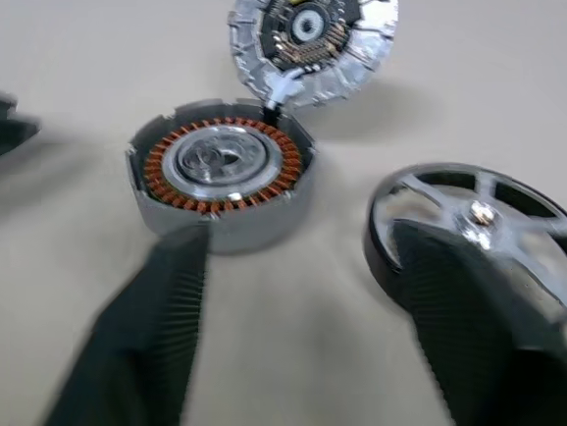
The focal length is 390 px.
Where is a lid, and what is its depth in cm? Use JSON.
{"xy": [312, 19], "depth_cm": 21.0}
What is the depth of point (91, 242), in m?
0.19
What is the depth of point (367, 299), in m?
0.16
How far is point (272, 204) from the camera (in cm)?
16.8
